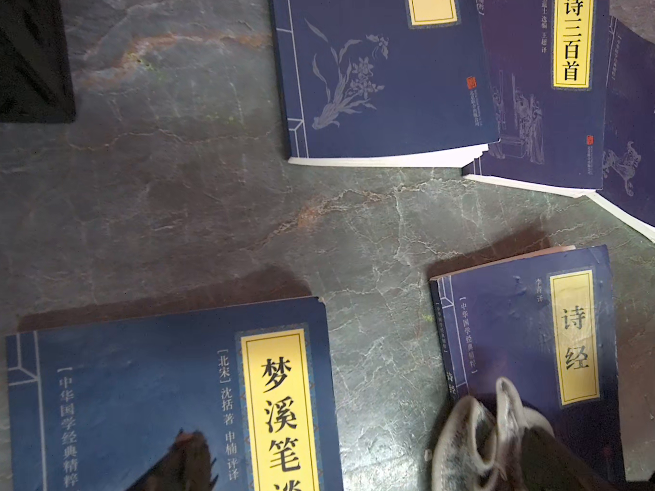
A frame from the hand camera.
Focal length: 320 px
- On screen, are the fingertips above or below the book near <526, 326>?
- Below
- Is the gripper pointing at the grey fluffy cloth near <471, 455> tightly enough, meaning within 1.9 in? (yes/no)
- No
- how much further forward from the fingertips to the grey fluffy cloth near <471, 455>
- About 2.5 in
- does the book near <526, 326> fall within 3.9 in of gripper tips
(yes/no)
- No
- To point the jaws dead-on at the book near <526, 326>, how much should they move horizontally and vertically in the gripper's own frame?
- Right: 4.7 in, down: 2.4 in
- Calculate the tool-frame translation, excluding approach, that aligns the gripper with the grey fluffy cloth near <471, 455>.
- Right: 2.5 in, down: 3.9 in
